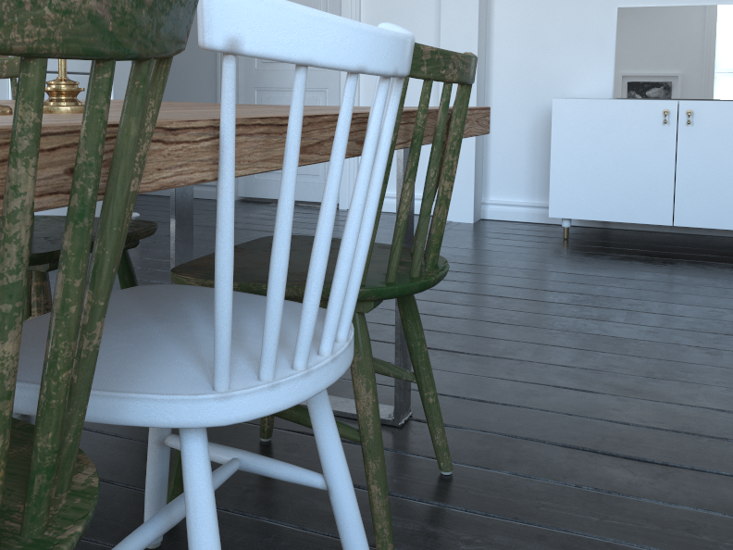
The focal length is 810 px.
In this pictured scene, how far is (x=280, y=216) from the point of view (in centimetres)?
81

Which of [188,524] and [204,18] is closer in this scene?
[204,18]

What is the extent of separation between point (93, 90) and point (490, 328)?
225 centimetres

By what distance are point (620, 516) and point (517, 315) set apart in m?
1.32

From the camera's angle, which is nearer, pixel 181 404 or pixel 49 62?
pixel 181 404

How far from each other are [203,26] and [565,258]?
3.26 metres

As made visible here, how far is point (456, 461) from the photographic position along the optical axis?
1733 mm

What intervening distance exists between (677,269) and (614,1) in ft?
5.54

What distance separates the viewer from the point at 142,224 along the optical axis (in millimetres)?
1838

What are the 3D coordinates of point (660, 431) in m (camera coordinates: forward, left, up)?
(1.90, -0.66, -0.34)

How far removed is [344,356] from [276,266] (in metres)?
0.21

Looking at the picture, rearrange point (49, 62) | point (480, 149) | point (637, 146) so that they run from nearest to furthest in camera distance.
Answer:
point (49, 62) → point (637, 146) → point (480, 149)

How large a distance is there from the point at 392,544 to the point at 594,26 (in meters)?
3.80

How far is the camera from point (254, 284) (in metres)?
1.30

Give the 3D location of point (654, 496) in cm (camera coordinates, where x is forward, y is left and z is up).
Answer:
(161, -54, -41)

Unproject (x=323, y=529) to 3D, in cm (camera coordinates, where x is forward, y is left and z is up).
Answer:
(147, 7, -43)

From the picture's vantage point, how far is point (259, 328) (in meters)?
1.07

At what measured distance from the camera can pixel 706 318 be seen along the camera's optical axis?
2.81 m

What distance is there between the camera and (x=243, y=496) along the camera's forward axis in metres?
1.57

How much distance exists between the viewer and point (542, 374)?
88.4 inches

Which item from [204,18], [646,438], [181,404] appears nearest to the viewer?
[204,18]

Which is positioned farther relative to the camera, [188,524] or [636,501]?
[636,501]

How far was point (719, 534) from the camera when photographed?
1.48 metres
